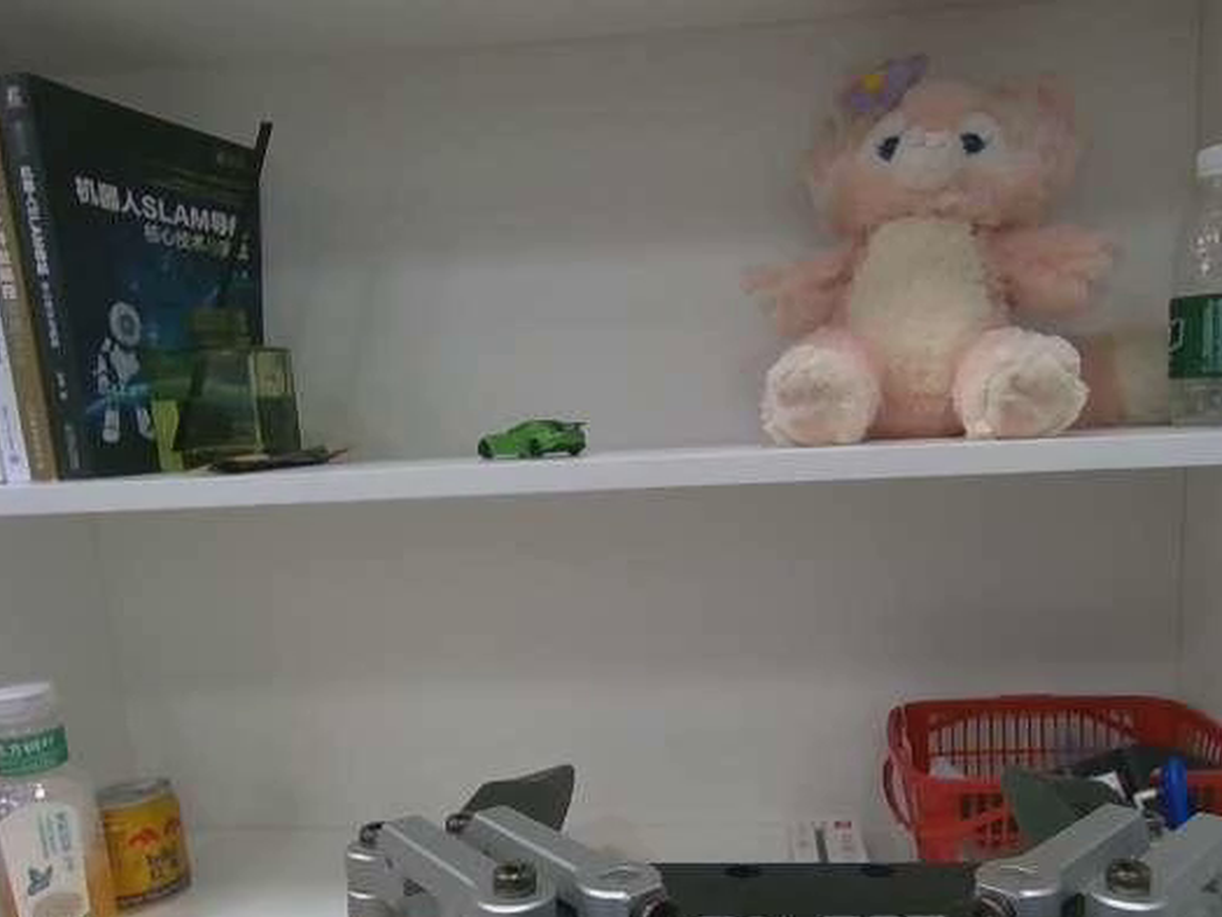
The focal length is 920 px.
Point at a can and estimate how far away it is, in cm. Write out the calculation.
Location: (145, 850)
Edges: (135, 783), (157, 900)
Size in pixels = √((157 − 135)² + (900 − 783)²) = 119 px
Real size ≈ 9.5 cm
Distance = focal length × real size / size in pixels = 920 × 9.5 / 119 = 73.4 cm
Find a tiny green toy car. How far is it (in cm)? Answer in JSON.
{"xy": [535, 437], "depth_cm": 59.8}
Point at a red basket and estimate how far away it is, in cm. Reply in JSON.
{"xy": [959, 817], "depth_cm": 63.2}
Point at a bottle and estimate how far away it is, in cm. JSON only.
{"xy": [57, 904], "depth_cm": 63.6}
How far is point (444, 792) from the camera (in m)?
0.847
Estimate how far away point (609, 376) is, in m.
0.771
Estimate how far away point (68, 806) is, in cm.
63.7
